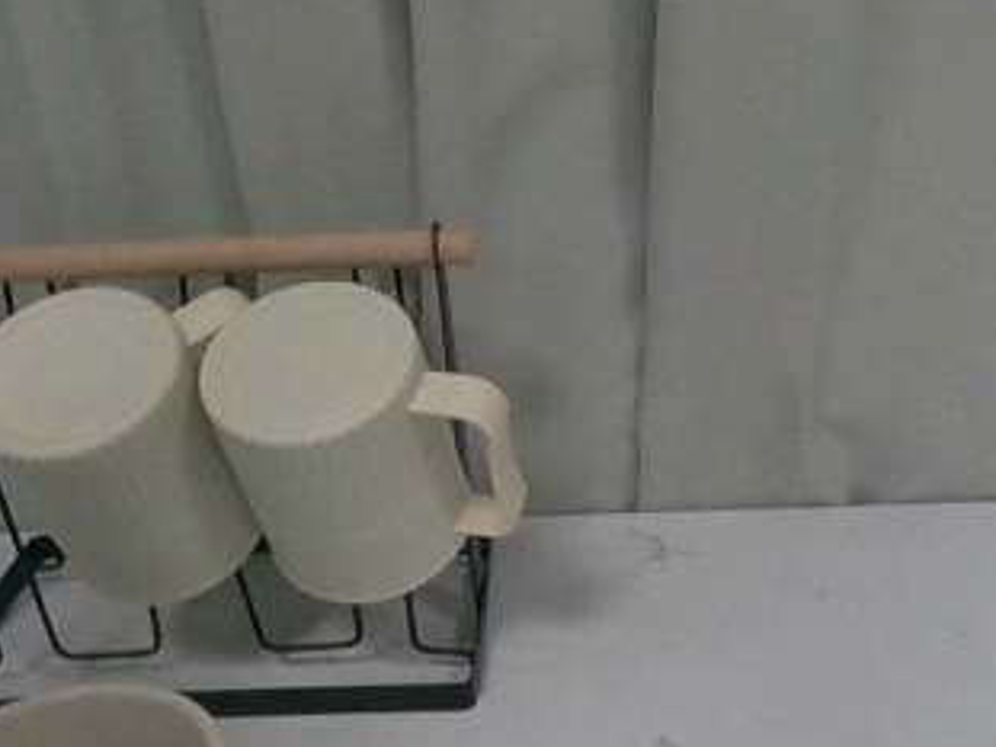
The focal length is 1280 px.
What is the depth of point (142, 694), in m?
0.387
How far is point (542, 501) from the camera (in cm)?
63.2
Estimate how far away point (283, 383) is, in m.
0.421
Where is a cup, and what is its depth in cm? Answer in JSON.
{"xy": [328, 402], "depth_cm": 41.6}
